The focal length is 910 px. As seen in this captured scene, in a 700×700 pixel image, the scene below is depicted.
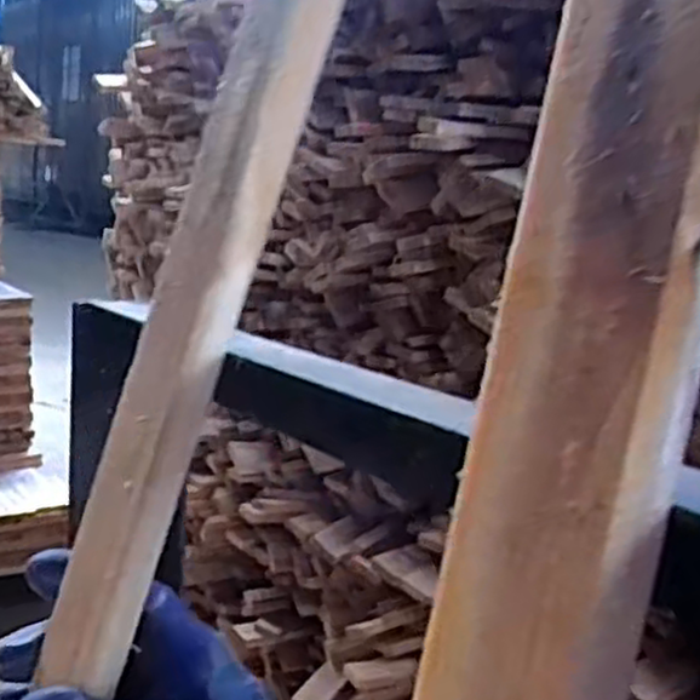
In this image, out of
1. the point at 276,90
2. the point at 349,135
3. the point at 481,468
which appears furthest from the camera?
the point at 349,135

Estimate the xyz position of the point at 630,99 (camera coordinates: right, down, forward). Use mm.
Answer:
(57, -53, 201)

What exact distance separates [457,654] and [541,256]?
91 millimetres

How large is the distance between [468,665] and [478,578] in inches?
0.75

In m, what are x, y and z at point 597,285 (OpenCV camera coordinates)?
(0.050, -0.014, 0.201)

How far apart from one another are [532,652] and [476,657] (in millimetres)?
16

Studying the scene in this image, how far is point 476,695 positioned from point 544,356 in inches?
2.96

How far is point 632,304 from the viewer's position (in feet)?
0.636

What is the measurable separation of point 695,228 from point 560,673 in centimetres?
9.2

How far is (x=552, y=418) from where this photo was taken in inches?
8.01

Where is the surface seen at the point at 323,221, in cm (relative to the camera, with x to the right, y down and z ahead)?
(-4.5, -20.4, 143.1)

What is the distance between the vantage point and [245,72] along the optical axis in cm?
34.2

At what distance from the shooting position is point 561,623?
193mm

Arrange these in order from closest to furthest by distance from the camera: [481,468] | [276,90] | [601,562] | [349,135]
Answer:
[601,562]
[481,468]
[276,90]
[349,135]

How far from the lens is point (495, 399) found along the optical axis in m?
0.217

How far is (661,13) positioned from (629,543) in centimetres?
10.8

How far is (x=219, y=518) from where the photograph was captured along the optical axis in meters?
1.757

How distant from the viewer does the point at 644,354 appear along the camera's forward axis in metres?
0.190

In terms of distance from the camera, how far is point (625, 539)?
0.192 metres

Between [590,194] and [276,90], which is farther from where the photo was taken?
[276,90]

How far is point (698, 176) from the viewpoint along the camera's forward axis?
0.620 ft

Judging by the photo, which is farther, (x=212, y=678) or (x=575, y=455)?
(x=212, y=678)

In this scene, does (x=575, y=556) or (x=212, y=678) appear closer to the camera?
(x=575, y=556)
